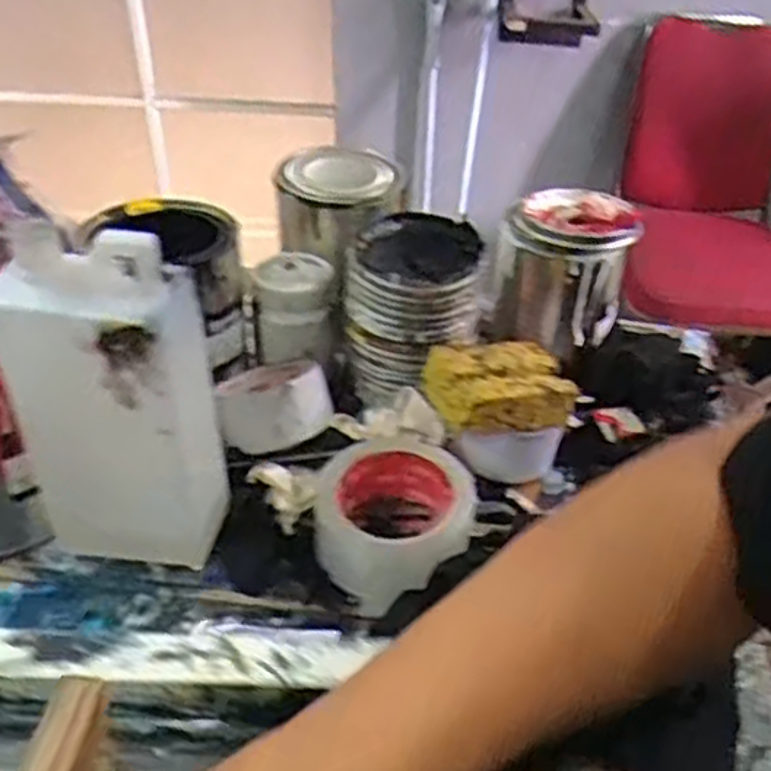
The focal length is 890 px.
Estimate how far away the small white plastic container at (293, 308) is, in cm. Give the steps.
Edge pixels: (292, 252), (292, 361)
True size ≈ 8.8 cm
Apparent size = 361 - 252 = 109 px
Depth = focal length * true size / apparent size = 890 * 8.8 / 109 = 71.9 cm
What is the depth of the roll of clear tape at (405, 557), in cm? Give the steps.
Edge pixels: (379, 439), (379, 618)
True size ≈ 12.1 cm
Apparent size = 618 - 439 = 179 px
Depth = focal length * true size / apparent size = 890 * 12.1 / 179 = 60.2 cm
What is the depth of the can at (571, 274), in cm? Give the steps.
Edge pixels: (611, 194), (560, 361)
True size ≈ 15.3 cm
Apparent size = sqrt((611 - 560)^2 + (361 - 194)^2) = 175 px
Depth = focal length * true size / apparent size = 890 * 15.3 / 175 = 77.8 cm
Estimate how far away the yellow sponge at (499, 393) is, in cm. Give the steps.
Edge pixels: (420, 389), (576, 385)
True size ≈ 11.6 cm
Apparent size = sqrt((576 - 420)^2 + (389 - 385)^2) = 156 px
Depth = focal length * true size / apparent size = 890 * 11.6 / 156 = 66.2 cm
